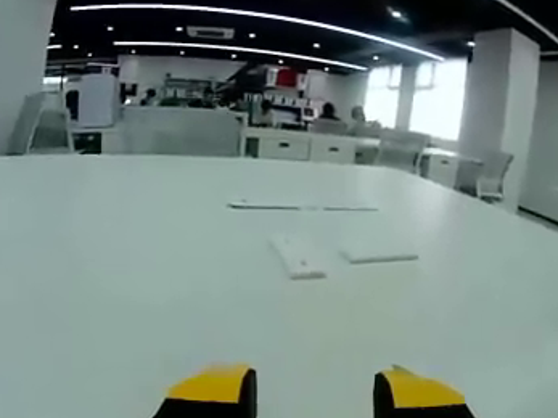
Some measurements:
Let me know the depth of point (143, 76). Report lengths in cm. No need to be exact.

~597cm

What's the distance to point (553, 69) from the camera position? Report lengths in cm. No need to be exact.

~385cm

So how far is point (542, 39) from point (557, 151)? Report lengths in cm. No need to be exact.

~177cm

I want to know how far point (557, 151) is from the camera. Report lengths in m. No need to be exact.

~3.93m

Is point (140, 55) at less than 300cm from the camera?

no

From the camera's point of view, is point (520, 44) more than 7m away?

no

